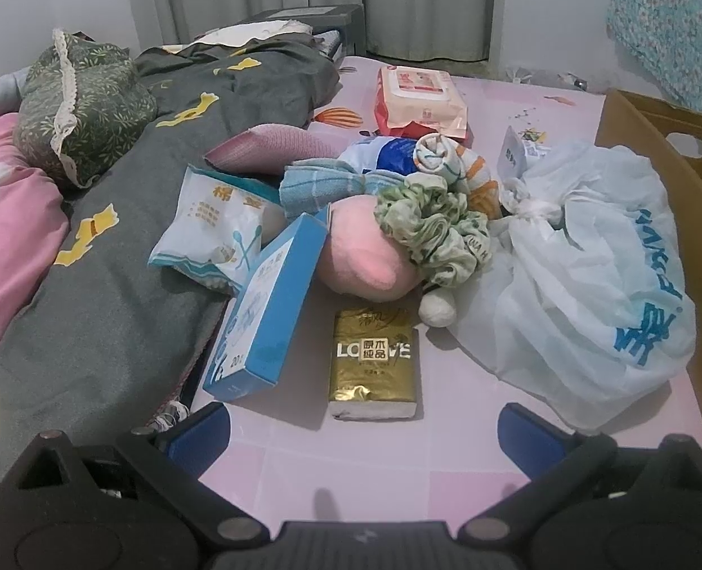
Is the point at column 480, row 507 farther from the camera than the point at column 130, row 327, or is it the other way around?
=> the point at column 130, row 327
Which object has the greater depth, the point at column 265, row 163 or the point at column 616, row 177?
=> the point at column 265, row 163
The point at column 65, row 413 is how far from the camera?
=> 20.7 cm
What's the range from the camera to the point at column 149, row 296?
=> 28.6 cm
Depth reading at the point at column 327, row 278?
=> 30.2 cm
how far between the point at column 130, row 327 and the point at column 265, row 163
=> 19.0 cm
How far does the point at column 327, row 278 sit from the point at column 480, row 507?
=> 18.7 cm
